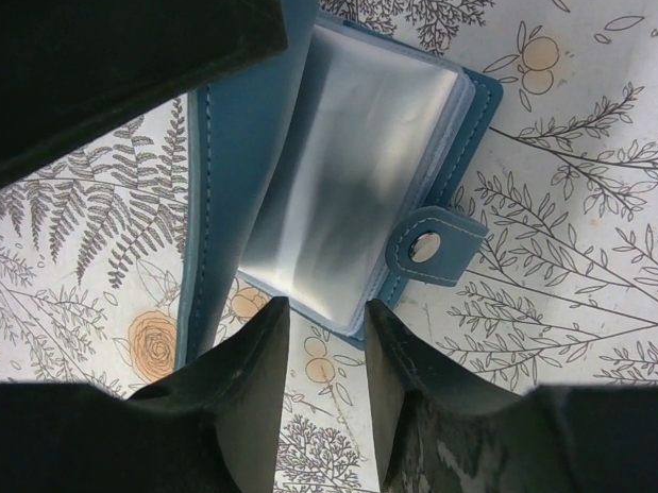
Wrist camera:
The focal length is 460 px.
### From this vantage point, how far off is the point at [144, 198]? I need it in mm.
200 millimeters

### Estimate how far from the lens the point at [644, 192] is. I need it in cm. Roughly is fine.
13 centimeters

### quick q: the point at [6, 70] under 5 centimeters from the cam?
no

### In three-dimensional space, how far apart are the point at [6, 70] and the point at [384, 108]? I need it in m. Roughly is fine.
0.10 meters

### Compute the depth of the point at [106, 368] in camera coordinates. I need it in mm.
229 millimeters

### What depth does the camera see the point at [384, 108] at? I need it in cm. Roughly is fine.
14 centimeters

